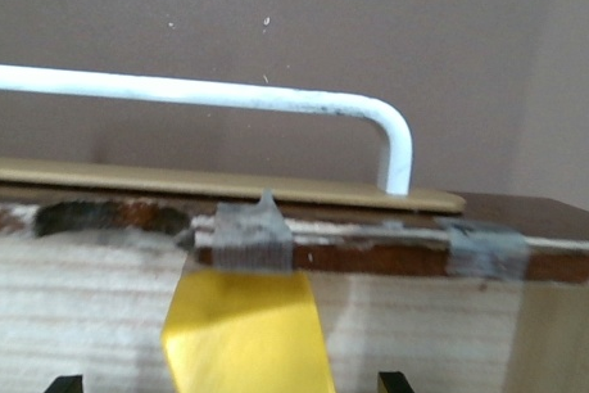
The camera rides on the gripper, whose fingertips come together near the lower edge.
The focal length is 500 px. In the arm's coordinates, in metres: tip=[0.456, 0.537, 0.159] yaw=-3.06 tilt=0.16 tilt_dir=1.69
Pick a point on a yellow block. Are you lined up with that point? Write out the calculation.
Yellow block: at (243, 340)
Spot straight below the gripper: (232, 382)
Error right in the picture ≈ 0.005 m
Error up in the picture ≈ 0.024 m
Picture right, in the arm's axes = (cos(yaw), sin(yaw)) = (cos(-3.06), sin(-3.06)) = (-0.997, -0.082)
Picture up, in the arm's axes = (-sin(yaw), cos(yaw)) = (0.082, -0.997)
Move = error right × picture right + error up × picture up = 0.005 × (-0.997, -0.082) + 0.024 × (0.082, -0.997) = (-0.003, -0.024) m
Target = tip + move = (0.456, 0.537) + (-0.003, -0.024) = (0.453, 0.513) m
Distance to move = √((-0.003)² + (-0.024)²) = 0.024 m
Lined up (within 0.02 m)? 0.024 ≥ 0.02, so no
